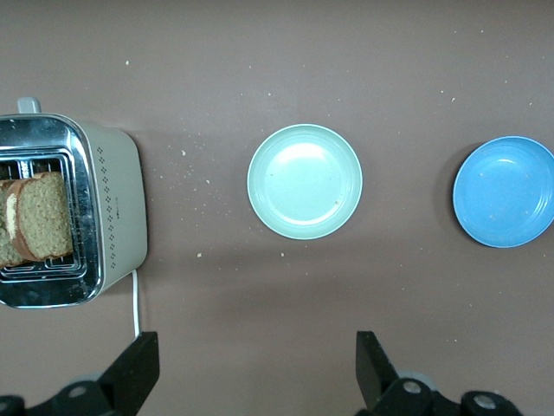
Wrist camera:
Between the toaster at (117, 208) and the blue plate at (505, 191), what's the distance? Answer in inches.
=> ~26 inches
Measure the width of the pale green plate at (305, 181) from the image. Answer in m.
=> Best guess: 0.20 metres.
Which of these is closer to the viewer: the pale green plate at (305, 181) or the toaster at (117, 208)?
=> Closer: the toaster
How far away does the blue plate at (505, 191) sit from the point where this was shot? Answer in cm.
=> Maybe 61 centimetres.
